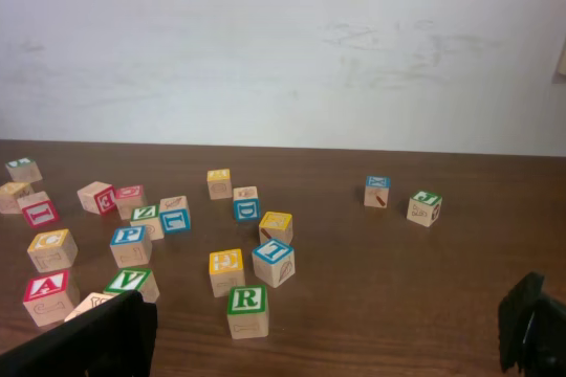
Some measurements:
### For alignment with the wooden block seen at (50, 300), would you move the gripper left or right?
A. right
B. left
B

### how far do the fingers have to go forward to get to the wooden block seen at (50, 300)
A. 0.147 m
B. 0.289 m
A

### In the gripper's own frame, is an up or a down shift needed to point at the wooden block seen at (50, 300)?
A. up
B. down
B

